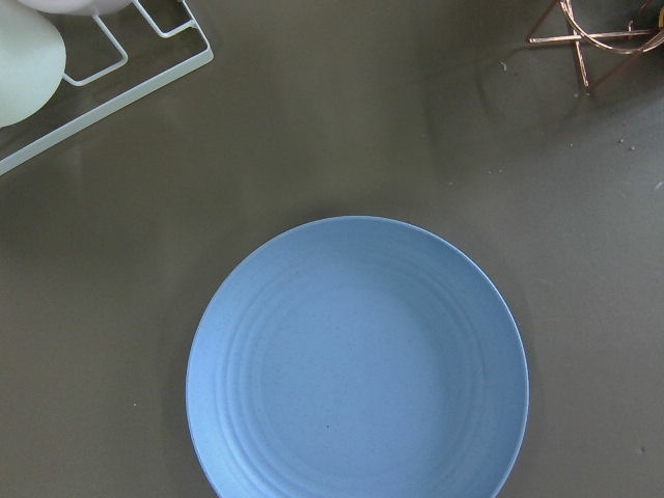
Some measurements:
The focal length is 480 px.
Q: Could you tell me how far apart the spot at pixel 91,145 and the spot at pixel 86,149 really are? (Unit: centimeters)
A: about 0.5cm
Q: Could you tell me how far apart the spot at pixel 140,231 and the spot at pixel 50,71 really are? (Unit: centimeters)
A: about 12.4cm
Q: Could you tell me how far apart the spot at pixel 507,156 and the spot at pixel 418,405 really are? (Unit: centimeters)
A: about 19.7cm
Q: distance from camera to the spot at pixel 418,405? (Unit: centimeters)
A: about 34.1cm
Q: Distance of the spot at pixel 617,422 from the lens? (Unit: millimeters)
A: about 345mm
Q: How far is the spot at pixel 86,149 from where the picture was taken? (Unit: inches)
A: about 14.0in
